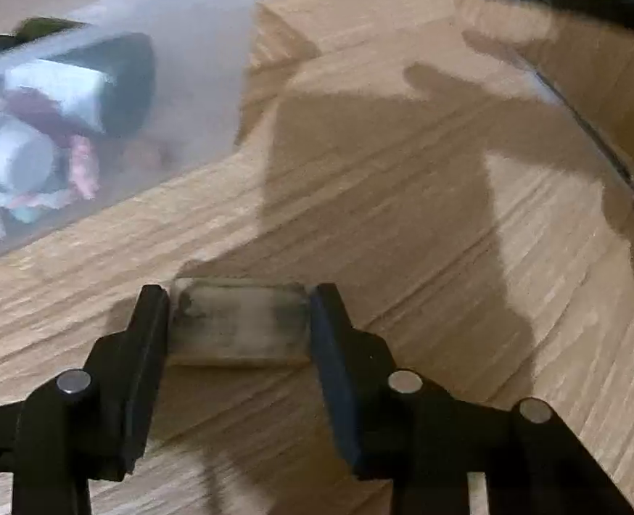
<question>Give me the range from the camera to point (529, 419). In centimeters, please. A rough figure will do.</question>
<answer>About 7 cm</answer>
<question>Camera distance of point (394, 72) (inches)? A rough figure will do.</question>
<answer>About 9 in</answer>
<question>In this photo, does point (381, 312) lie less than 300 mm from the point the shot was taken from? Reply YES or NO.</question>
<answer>YES</answer>
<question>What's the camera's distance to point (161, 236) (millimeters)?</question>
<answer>About 147 mm</answer>
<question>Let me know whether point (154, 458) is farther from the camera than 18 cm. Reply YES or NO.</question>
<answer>NO</answer>
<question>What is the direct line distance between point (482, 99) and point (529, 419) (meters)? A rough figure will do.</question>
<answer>About 0.20 m</answer>
